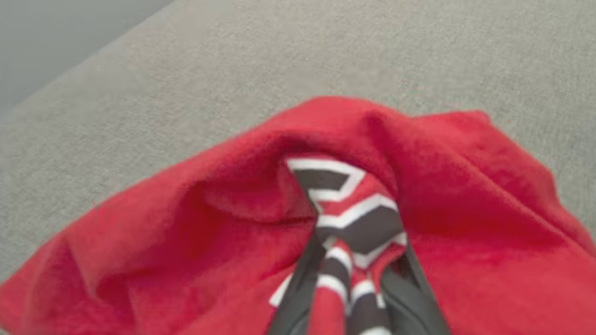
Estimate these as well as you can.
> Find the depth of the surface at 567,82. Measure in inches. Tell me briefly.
Looks like 10.8 inches.
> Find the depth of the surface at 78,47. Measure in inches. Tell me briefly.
Looks like 22.1 inches.
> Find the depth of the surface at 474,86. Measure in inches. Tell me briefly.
Looks like 10.6 inches.
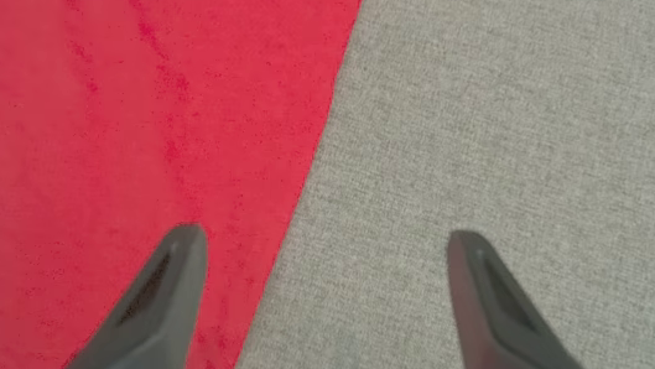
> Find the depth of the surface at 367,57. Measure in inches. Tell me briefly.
Looks like 10.3 inches.
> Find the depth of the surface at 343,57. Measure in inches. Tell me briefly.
Looks like 10.2 inches.
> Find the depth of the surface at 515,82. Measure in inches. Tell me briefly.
Looks like 10.4 inches.
